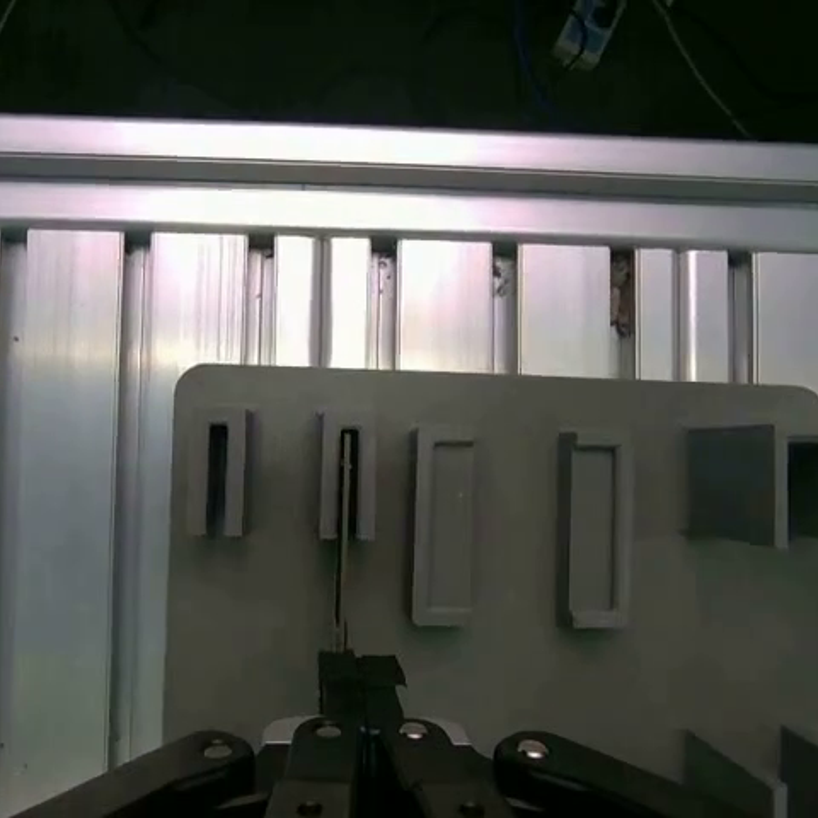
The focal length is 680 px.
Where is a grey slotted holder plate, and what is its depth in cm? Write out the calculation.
Pixel: (713, 648)
Opposite edges: (492, 747), (506, 377)
Size in pixels = sqrt((506 - 492)^2 + (747 - 377)^2) = 370 px
Physical size: about 11.4 cm
Depth = focal length * physical size / size in pixels = 680 * 11.4 / 370 = 21.0 cm
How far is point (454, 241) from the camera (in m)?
0.22
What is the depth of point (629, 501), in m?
0.20
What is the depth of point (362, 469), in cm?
19.0
